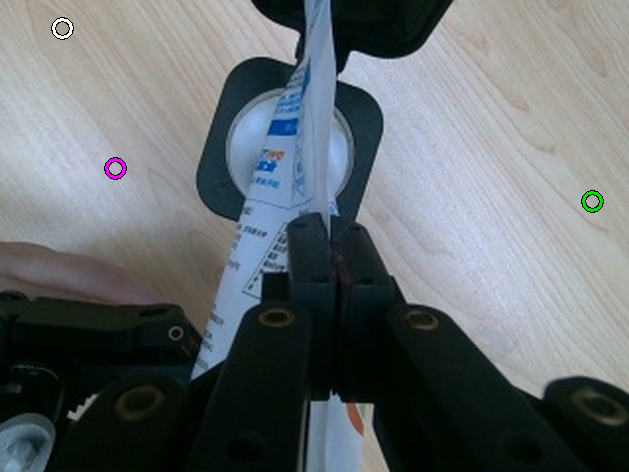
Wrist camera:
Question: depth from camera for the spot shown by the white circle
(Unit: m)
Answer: Somewhere near 0.248 m.

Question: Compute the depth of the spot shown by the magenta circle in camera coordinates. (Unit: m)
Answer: It's 0.255 m away.

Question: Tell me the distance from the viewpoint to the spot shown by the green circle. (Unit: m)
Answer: The camera is 0.294 m from the spot shown by the green circle.

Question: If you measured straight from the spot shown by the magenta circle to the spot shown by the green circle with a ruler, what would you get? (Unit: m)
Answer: Somewhere around 0.311 m.

